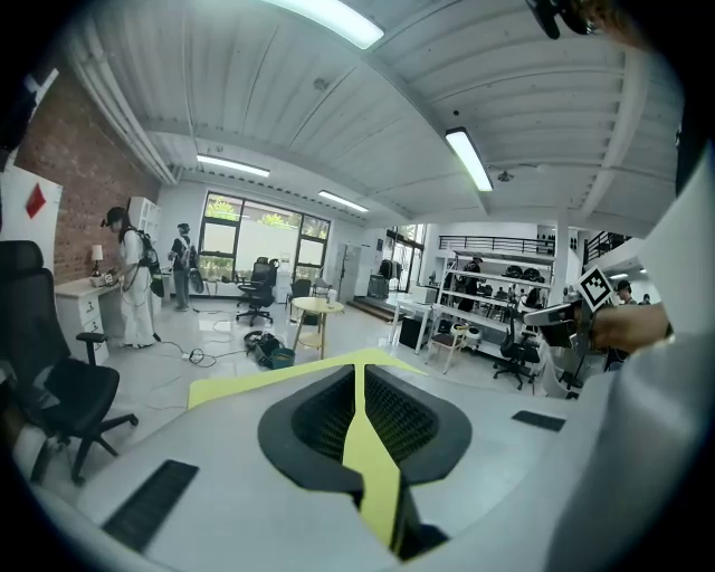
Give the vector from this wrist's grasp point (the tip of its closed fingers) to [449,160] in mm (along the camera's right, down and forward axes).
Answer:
(1660, -2327, 2499)

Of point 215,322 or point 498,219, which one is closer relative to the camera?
point 215,322

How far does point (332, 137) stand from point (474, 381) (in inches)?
198.76

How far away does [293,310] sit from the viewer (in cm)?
475.8

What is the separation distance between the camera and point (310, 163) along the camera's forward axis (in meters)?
3.288

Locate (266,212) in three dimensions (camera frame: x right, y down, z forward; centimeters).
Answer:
(-337.7, -249.1, 552.0)

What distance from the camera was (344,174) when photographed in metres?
3.884

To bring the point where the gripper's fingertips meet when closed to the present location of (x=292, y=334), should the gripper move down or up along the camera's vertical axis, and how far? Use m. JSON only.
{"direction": "down", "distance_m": 1.092}

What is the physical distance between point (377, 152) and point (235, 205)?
4972mm

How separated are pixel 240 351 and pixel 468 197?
5937 mm

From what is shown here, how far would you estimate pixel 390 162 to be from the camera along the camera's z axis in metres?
3.115

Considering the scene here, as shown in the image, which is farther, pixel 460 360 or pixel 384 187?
pixel 384 187

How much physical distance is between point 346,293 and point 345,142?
5.615m

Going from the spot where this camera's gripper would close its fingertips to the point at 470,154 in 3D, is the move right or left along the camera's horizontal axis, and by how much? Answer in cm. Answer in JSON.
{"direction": "right", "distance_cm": 148.6}

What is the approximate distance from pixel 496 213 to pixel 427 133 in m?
3.330

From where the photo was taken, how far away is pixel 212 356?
2011 millimetres

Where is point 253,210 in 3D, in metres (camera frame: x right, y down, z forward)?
(-3.761, -2.506, 5.229)

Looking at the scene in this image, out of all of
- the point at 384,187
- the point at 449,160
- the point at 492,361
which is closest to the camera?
the point at 449,160

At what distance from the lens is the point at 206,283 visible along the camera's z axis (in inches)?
172.80

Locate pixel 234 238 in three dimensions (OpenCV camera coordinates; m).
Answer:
(-4.326, -1.488, 5.049)

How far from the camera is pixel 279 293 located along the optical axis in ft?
18.796

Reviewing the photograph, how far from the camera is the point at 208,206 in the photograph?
425.8 cm

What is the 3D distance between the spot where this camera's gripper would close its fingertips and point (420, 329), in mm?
3780

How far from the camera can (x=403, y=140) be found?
239.0cm

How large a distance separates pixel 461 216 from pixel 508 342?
3773mm

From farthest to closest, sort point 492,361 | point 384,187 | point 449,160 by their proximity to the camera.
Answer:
point 384,187
point 492,361
point 449,160

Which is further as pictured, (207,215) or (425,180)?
(207,215)
